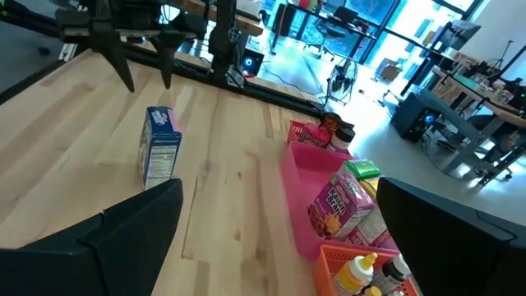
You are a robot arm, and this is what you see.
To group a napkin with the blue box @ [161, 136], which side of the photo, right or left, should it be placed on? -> left
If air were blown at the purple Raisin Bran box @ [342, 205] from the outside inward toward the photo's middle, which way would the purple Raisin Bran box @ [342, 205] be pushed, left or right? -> left
